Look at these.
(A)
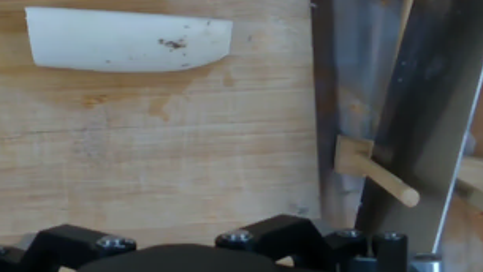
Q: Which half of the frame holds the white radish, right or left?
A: left
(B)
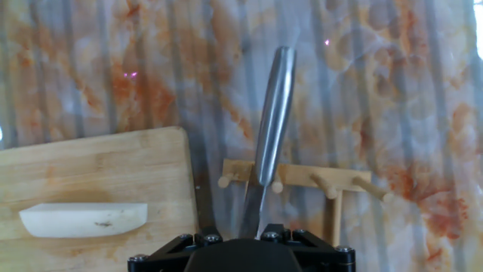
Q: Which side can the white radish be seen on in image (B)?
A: left
